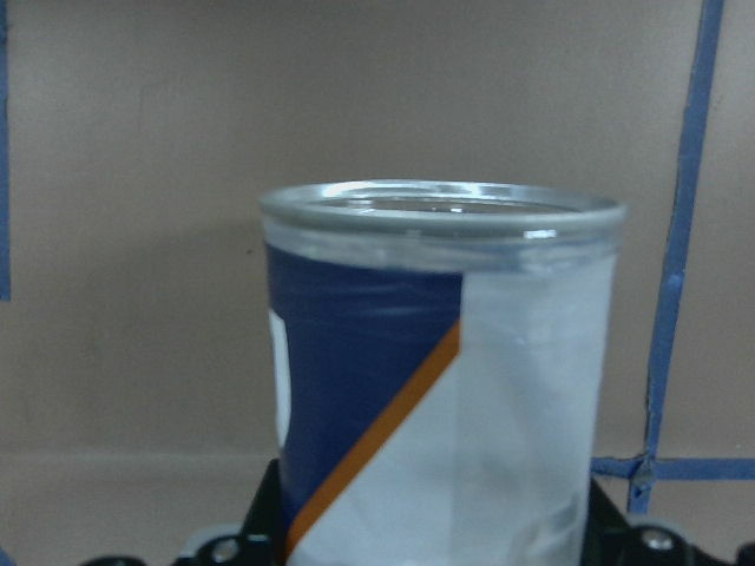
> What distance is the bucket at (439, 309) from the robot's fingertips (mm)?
Approximately 58 mm
